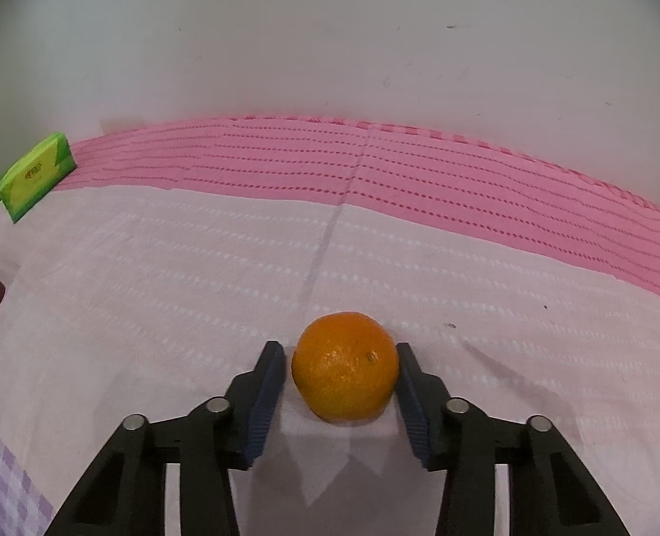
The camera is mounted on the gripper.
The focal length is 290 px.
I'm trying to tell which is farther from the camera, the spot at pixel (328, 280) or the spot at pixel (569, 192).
spot at pixel (569, 192)

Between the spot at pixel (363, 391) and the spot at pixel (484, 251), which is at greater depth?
spot at pixel (484, 251)

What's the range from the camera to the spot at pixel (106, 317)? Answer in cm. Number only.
13.5

